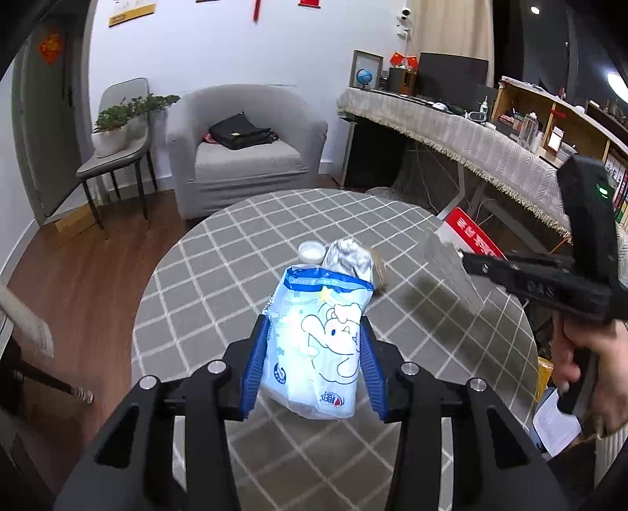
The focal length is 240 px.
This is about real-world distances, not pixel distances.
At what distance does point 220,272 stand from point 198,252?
0.046 meters

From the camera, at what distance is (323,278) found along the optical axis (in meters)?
0.125

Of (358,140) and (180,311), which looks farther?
(358,140)

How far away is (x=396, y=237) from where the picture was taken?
0.333 meters

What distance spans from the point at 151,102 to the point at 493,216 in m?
1.830

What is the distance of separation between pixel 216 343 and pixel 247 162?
2.975 ft

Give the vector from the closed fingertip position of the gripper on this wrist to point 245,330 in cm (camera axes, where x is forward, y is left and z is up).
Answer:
(7.0, 5.8, -2.7)

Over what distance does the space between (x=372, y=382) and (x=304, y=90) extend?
1689mm

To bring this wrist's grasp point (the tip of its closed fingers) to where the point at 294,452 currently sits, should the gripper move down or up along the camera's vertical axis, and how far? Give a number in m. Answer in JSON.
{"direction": "down", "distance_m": 0.099}

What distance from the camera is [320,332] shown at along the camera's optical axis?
0.372ft

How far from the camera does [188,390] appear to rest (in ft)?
0.199

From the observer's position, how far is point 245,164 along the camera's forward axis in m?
0.932

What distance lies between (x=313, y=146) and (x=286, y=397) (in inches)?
41.61

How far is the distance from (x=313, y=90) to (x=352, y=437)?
172.7 centimetres

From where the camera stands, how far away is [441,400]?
62mm

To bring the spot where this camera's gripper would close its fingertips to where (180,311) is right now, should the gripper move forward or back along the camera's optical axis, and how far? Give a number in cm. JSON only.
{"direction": "forward", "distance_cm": 7.2}

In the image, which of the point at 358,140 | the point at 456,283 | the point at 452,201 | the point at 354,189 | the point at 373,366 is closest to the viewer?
the point at 373,366

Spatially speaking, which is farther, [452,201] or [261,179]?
[452,201]

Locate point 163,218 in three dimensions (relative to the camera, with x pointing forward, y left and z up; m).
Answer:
(1.149, 0.833, 0.235)

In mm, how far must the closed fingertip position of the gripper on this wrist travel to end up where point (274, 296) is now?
25

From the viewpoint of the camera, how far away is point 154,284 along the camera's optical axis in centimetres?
22.0

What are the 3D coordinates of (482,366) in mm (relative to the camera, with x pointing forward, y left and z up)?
(186, -177, -110)

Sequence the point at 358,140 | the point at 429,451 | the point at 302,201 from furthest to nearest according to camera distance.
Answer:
the point at 358,140, the point at 302,201, the point at 429,451

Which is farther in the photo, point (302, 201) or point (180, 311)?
point (302, 201)

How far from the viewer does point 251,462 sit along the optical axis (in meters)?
0.119

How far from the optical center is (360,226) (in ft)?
1.122

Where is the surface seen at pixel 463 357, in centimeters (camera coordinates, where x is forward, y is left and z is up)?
(19.5, -15.4, -9.9)
